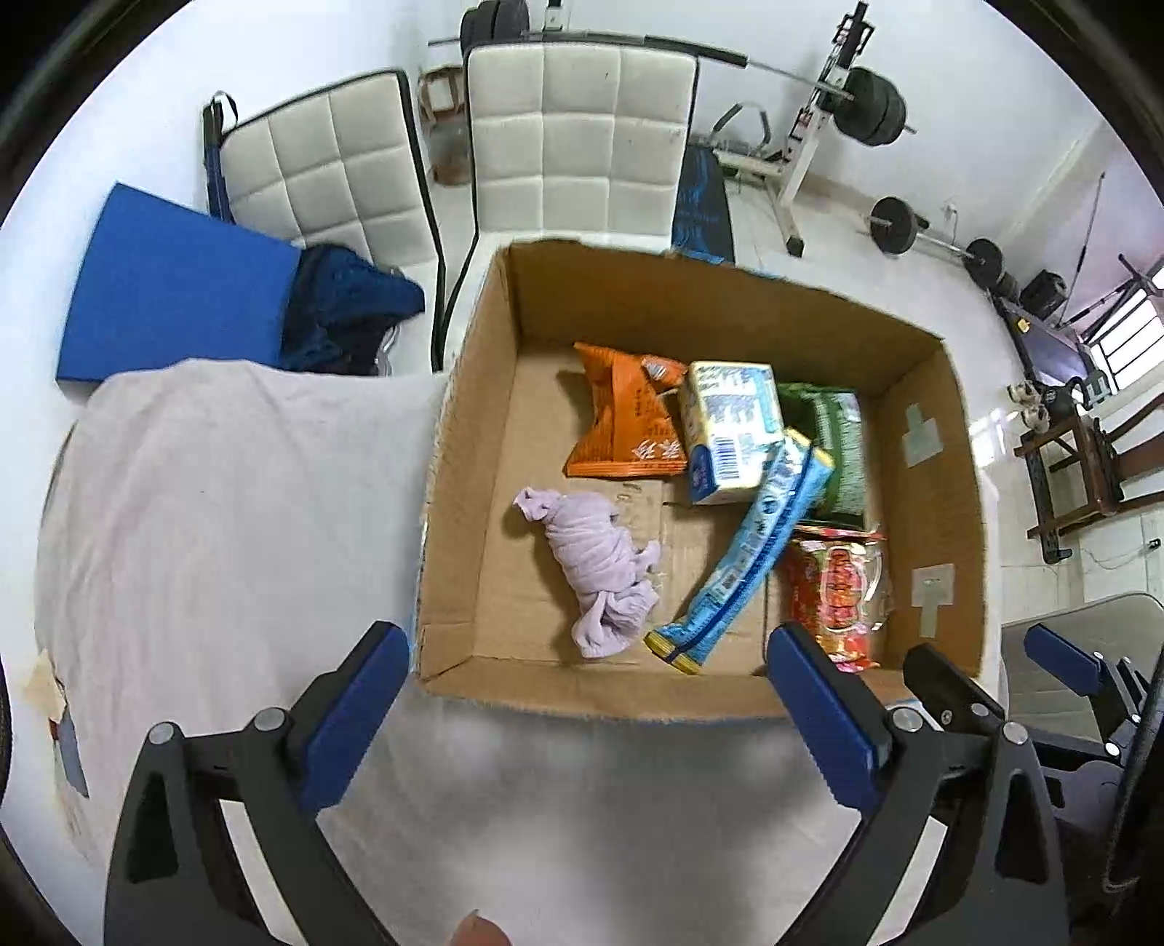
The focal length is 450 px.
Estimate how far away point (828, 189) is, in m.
1.517
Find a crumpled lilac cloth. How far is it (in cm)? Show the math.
Position in the image: (597, 568)
Endpoints: (571, 492), (636, 639)
Size in pixels = sqrt((636 - 571)^2 + (639 - 492)^2) = 161 px
Physical size: about 9.2 cm
Depth = focal length * physical size / size in pixels = 450 * 9.2 / 161 = 25.7 cm
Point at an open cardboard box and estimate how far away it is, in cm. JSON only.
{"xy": [473, 408], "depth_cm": 23.1}
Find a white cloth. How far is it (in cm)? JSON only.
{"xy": [219, 510], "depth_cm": 27.3}
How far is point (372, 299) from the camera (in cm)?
64.1
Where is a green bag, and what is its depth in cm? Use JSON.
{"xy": [837, 444], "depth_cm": 27.3}
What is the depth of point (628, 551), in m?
0.246
